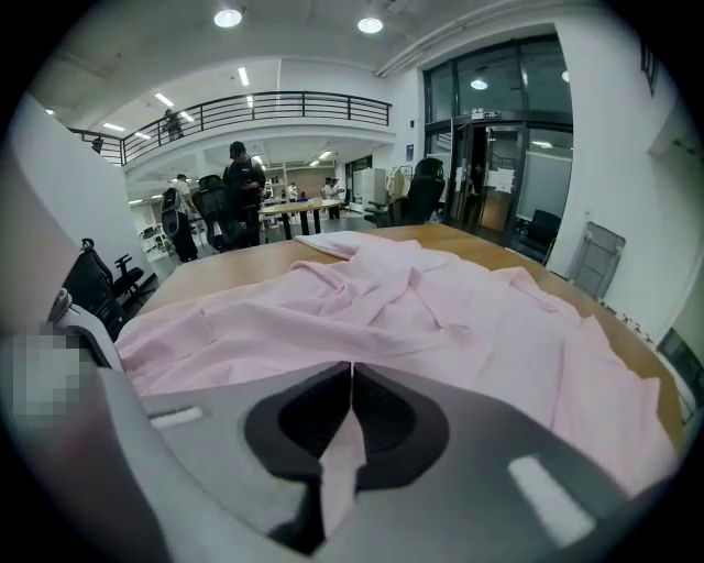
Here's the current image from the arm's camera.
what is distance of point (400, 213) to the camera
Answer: It's roughly 52.8 in from the lens.
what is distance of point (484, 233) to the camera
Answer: It's roughly 118.4 in from the lens.
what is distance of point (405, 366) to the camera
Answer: It's roughly 5.2 in from the lens.
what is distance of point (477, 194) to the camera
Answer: It's roughly 112.0 in from the lens.
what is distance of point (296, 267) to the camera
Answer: It's roughly 10.9 in from the lens.
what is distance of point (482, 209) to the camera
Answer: It's roughly 113.3 in from the lens.
